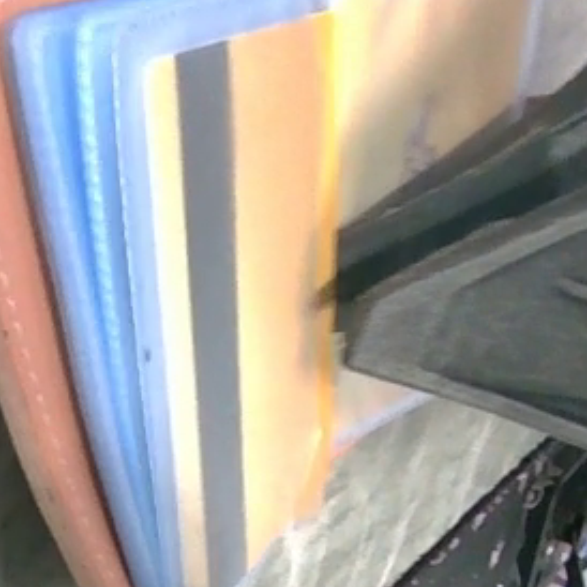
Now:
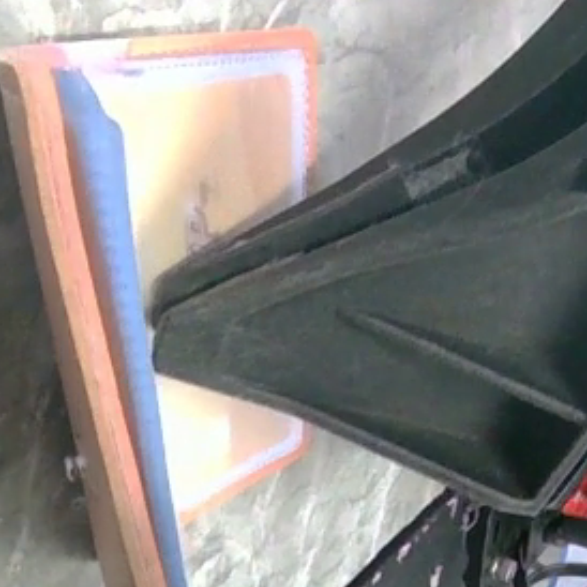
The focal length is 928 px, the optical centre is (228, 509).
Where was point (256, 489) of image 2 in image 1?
[384, 428]
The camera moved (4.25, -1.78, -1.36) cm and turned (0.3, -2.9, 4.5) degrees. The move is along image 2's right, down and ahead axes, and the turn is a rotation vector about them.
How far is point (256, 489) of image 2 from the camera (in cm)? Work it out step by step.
Same point in image 1: (384, 428)
Lens distortion: small
Corrected for the turn = (384, 428) rotated by (-0.3, 2.9, -4.5) degrees = (426, 418)
Shift in x = 426 - 256 = 170 px
Pixels from centre = 426 - 228 = 198 px
Depth = (focal length · move right - pixels from centre · move ahead) / shift = (928 · 4.25 - 198 · (-1.36)) / 170 = (3944 - (-269.28)) / 170 = 4213.28 / 170 = 24.8 cm
